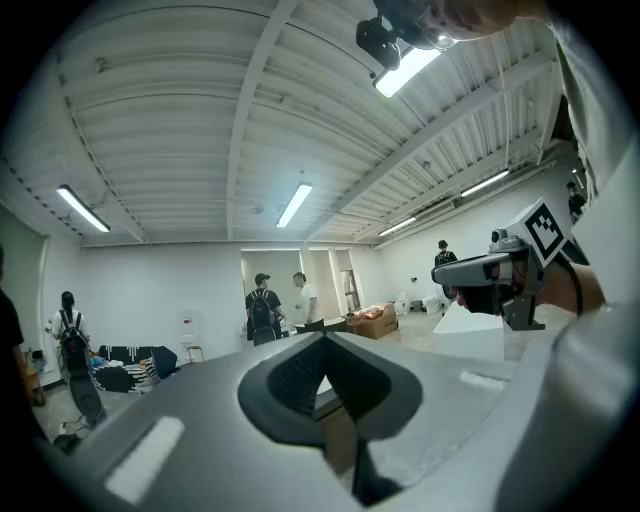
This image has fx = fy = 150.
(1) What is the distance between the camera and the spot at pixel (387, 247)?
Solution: About 5145 mm
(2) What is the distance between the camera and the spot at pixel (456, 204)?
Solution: About 3053 mm
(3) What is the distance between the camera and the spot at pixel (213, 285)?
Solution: About 2622 mm
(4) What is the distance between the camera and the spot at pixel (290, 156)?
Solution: About 1559 mm
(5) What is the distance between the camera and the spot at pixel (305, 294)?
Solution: About 2598 mm
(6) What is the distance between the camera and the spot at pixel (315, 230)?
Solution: About 3444 mm
